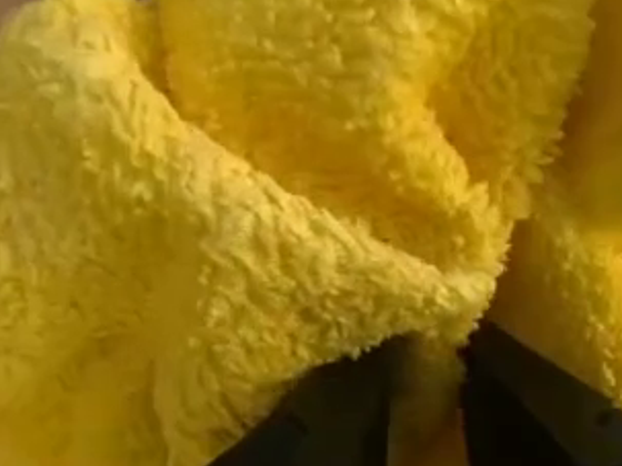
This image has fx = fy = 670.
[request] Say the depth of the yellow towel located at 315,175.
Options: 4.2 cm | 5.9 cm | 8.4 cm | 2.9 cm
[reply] 8.4 cm
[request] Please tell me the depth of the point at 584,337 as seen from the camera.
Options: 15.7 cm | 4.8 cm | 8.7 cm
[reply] 8.7 cm
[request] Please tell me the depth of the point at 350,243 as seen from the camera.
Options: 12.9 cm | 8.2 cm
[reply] 8.2 cm
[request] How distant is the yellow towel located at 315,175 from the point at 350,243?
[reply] 1.0 cm.
